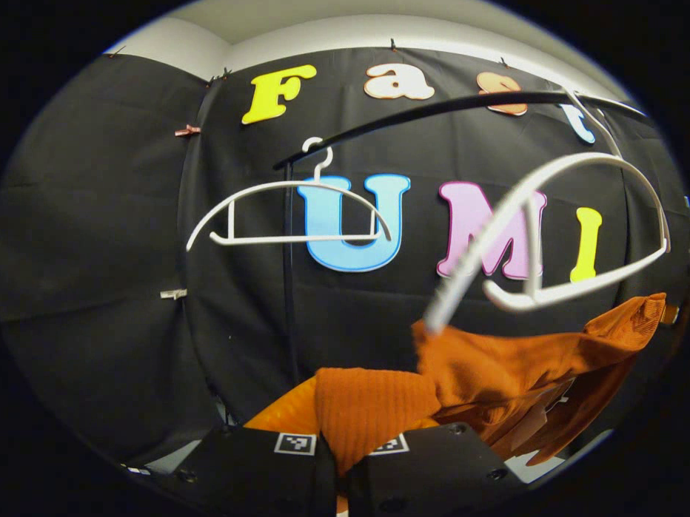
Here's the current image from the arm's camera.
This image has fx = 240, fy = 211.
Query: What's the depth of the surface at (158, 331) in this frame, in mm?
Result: Around 662 millimeters
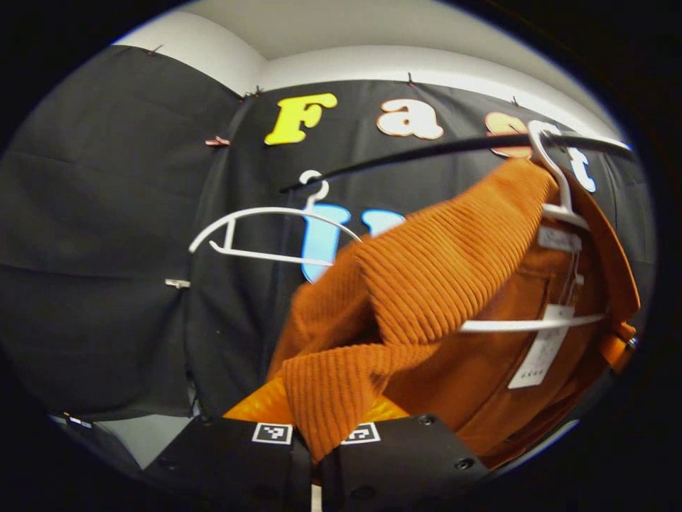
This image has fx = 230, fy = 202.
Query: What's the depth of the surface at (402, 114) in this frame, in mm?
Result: Around 655 millimeters
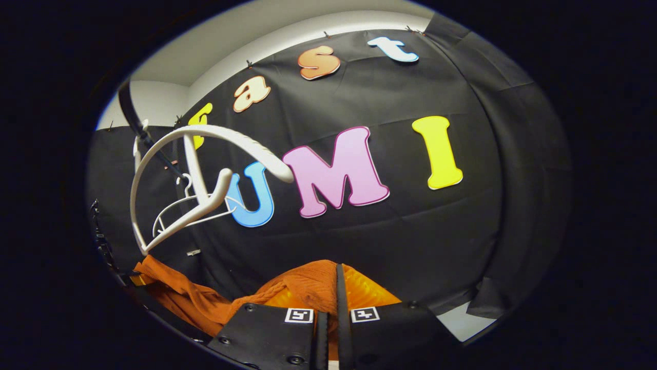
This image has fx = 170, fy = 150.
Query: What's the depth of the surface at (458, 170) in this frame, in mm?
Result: Around 481 millimeters
